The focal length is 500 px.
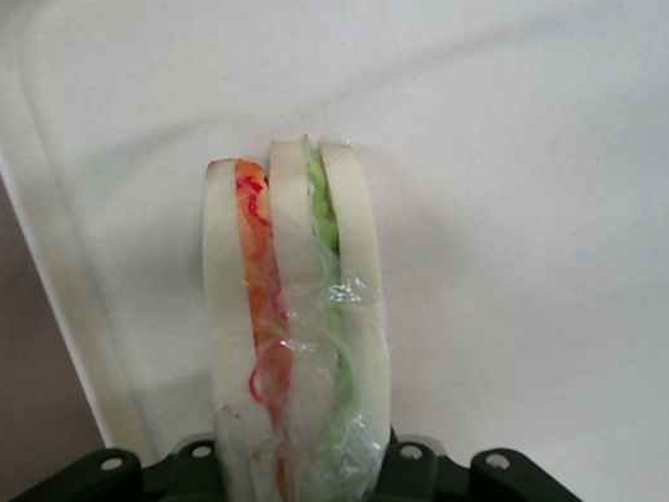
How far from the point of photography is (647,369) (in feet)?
0.612

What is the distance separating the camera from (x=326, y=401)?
11.3 centimetres

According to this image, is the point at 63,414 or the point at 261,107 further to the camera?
the point at 63,414

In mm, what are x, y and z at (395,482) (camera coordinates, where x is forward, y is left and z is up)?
(103, -13, -49)

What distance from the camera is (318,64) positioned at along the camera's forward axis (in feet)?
0.543

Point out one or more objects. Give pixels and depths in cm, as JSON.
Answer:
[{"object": "sandwich", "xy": [294, 325], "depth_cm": 12.2}]

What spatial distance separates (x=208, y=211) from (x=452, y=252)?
0.289ft

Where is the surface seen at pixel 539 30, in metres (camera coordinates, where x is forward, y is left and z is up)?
(0.161, -0.068, 0.073)

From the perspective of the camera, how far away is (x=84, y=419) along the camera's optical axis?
203 millimetres

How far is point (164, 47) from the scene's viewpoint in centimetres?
16.6

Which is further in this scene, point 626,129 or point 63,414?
point 63,414

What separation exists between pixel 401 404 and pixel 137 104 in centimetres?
14.5

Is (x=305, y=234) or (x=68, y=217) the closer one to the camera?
(x=305, y=234)

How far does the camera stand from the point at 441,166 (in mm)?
172

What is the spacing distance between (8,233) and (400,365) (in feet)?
0.505

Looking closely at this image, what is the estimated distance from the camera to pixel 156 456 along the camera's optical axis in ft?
0.657

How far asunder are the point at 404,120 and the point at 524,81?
4.3 centimetres

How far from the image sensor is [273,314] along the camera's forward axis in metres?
0.124
